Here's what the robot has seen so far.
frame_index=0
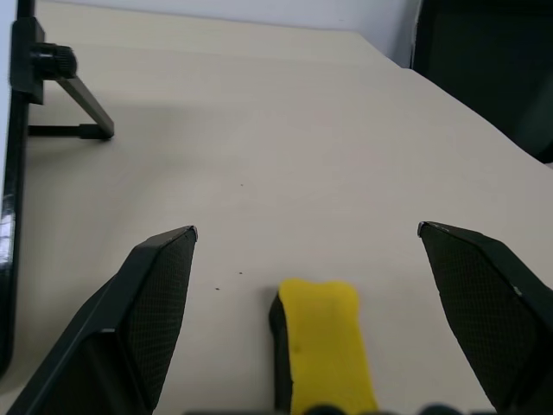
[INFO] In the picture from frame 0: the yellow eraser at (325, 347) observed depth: 13.1cm
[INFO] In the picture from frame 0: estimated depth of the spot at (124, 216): 18.4cm
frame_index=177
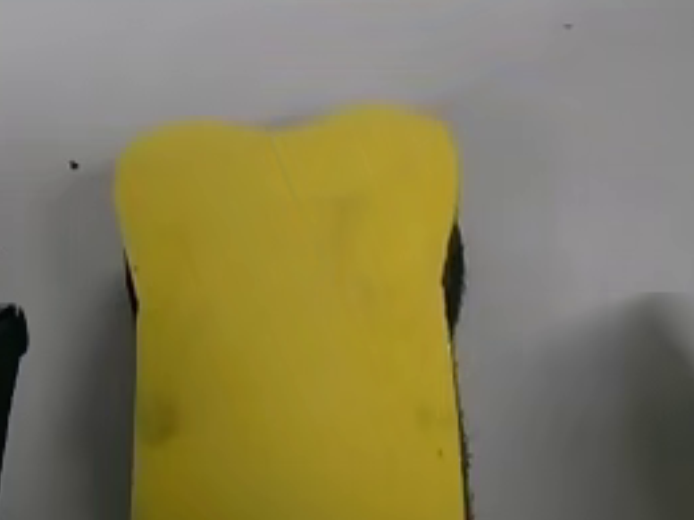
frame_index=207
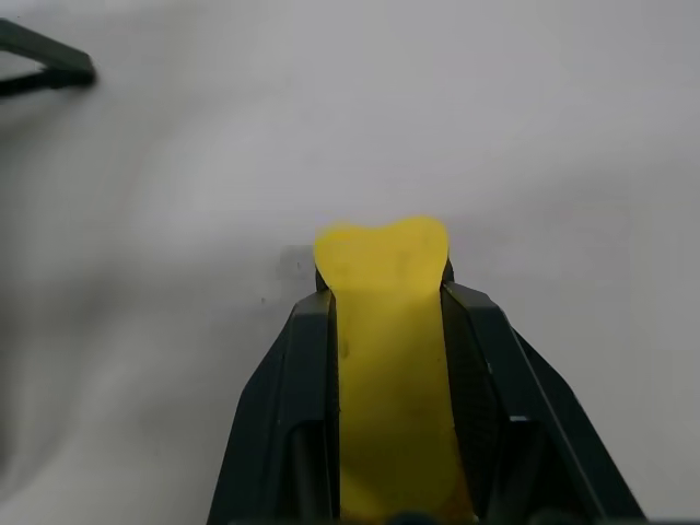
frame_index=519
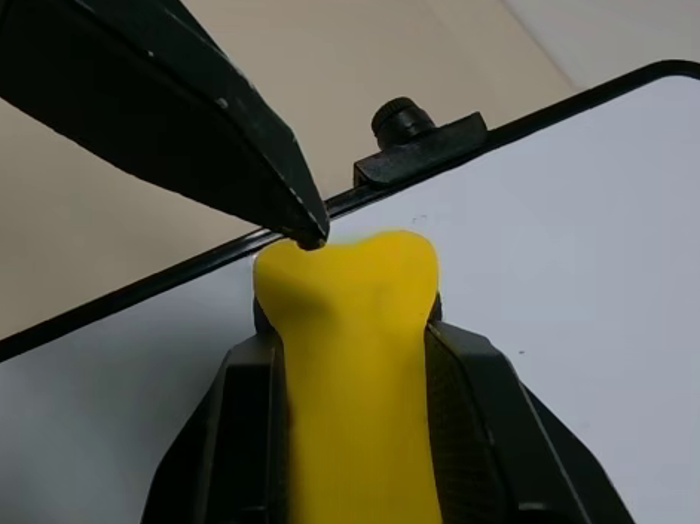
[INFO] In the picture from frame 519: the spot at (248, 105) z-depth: 7.6cm
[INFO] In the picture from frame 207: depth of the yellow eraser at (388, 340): 9.1cm
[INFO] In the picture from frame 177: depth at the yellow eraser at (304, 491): 8.9cm
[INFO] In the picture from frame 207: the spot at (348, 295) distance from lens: 9.6cm
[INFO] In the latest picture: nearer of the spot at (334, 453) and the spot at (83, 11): the spot at (83, 11)
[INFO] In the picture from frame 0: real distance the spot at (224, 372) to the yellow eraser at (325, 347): 4.1cm
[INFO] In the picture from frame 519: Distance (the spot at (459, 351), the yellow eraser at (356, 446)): 2.1cm
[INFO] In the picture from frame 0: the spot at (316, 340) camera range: 13.2cm
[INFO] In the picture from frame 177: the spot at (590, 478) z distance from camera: 10.8cm
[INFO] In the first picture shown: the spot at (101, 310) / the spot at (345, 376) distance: 9.6cm
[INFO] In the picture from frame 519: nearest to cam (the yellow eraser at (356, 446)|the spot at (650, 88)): the yellow eraser at (356, 446)
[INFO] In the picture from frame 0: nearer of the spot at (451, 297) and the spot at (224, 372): the spot at (451, 297)
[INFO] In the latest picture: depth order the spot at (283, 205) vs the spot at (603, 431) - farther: the spot at (603, 431)
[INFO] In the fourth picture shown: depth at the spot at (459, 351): 8.7cm
